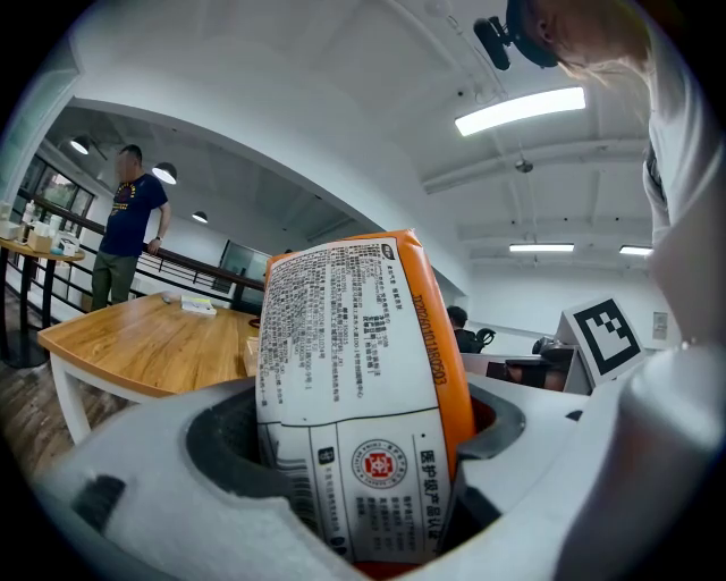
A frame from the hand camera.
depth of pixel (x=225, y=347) 0.50 m
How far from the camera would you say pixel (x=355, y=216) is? 2.00 m
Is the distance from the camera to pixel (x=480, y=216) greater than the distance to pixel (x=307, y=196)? no
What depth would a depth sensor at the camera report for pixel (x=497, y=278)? 3.76 m
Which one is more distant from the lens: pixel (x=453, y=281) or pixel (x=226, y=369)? pixel (x=453, y=281)
